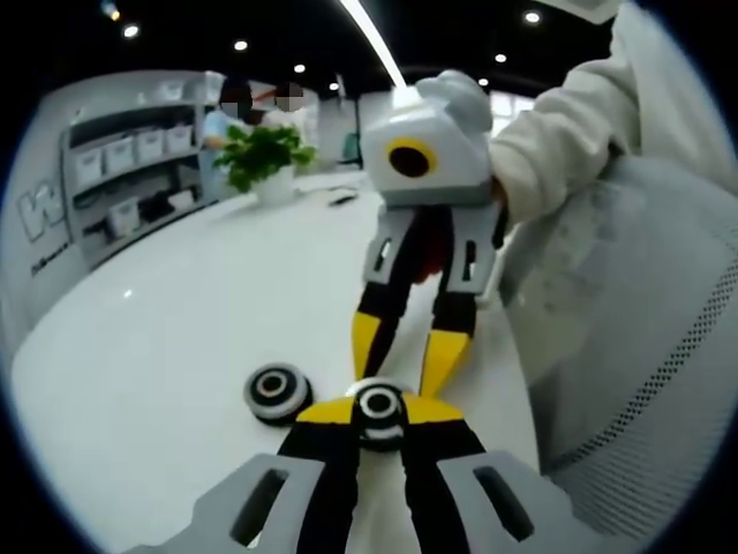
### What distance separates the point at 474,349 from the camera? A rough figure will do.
Roughly 7 inches

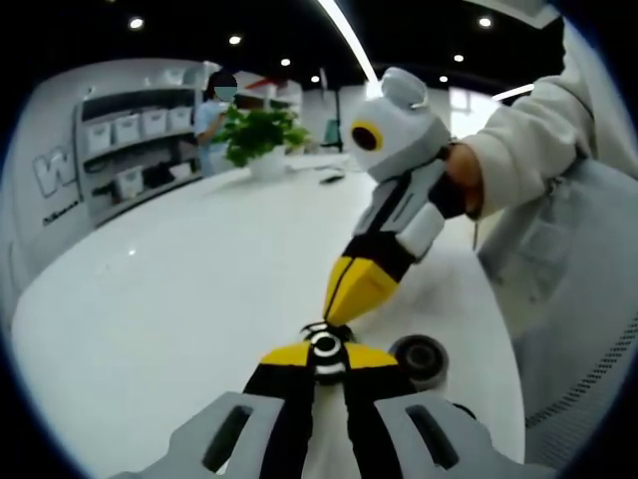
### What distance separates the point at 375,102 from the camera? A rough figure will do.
Roughly 5 inches

